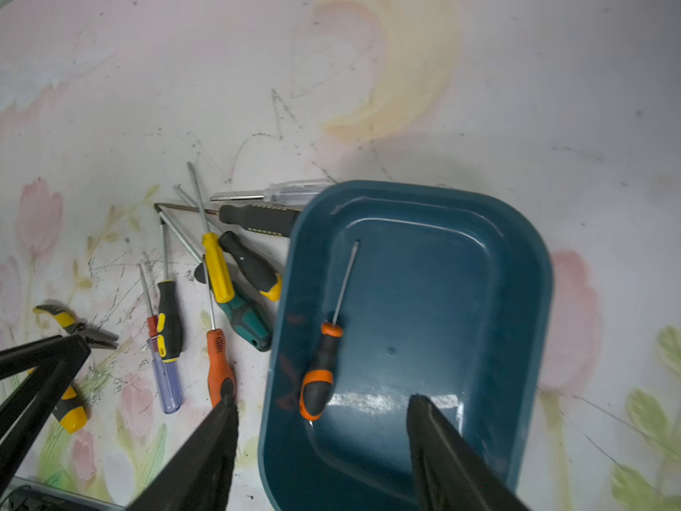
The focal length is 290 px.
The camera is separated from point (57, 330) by 38 cm.
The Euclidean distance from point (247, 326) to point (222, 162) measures 17 cm.
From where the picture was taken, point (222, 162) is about 31 cm away.
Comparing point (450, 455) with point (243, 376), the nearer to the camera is point (450, 455).
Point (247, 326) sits 26 cm from the camera.
